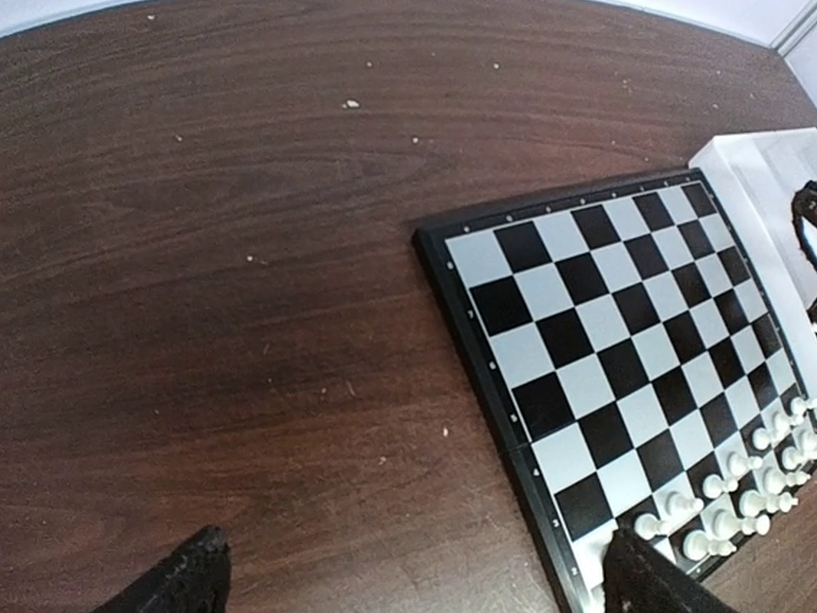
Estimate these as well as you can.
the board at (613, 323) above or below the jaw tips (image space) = above
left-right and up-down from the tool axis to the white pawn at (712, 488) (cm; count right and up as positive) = (+19.5, -13.0)
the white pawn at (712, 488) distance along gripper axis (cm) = 13.0
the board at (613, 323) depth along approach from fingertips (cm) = 20.2
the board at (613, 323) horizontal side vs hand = right
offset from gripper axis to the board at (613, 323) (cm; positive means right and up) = (+12.5, -4.3)
